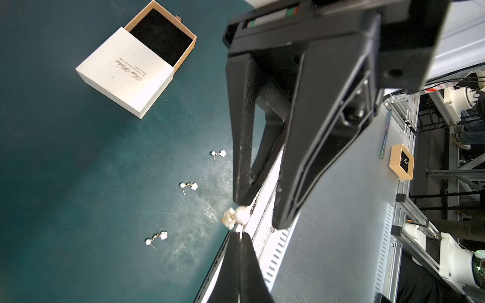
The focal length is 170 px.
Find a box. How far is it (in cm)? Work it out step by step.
Pixel: (401, 162)
Opposite edges: (400, 178), (403, 144)
Size in pixels = √((403 - 400)² + (178 - 144)²) = 34 px
True size ≈ 11.4 cm
Depth = focal length · true size / size in pixels = 170 · 11.4 / 34 = 57.0 cm
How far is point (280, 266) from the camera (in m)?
0.355
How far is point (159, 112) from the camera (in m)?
0.298
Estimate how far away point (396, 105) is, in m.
0.688
